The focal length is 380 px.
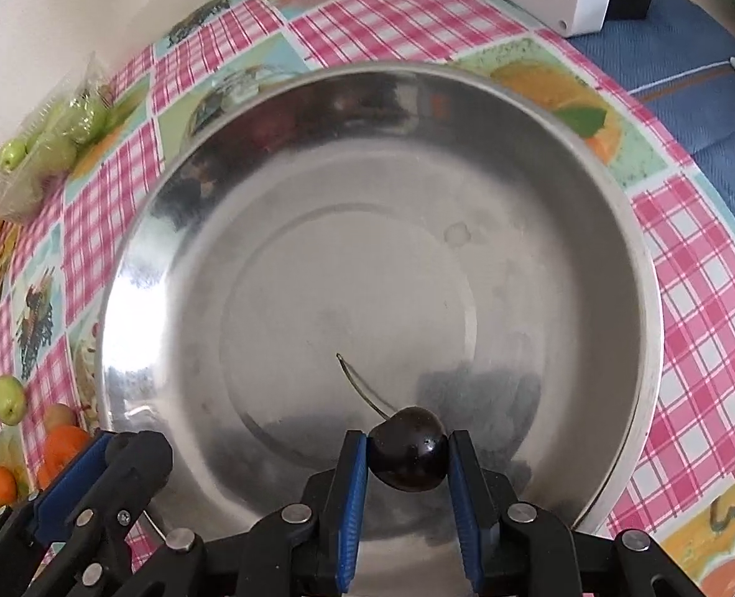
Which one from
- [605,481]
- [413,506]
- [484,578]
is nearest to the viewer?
[484,578]

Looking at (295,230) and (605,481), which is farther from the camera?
(295,230)

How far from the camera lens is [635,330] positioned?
95mm

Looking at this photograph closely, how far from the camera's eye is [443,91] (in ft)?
0.465

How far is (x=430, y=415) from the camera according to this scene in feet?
0.378

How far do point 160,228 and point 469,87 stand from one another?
0.157 metres

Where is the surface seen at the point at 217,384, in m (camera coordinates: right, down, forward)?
(-0.070, 0.038, 0.164)

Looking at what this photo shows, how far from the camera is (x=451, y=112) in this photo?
0.146 m

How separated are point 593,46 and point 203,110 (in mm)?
254

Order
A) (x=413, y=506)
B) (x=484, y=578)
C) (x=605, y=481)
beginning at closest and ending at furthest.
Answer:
1. (x=484, y=578)
2. (x=605, y=481)
3. (x=413, y=506)

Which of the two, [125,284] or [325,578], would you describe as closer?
[325,578]

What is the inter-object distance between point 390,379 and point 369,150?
105mm

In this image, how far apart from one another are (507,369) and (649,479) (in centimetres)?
7.3

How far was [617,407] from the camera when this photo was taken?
3.69 inches

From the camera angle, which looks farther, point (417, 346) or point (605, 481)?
point (417, 346)

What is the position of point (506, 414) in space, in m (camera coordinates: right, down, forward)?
(0.050, 0.041, 0.126)

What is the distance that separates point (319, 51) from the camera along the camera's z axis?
0.213m

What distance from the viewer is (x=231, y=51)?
24.3 cm

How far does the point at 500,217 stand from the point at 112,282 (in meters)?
0.183

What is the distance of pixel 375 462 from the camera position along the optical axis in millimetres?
111

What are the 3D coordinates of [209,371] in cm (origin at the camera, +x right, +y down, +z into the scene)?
(-7.5, 3.2, 16.7)

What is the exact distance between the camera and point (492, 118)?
0.135 meters

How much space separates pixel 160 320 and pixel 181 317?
12 millimetres
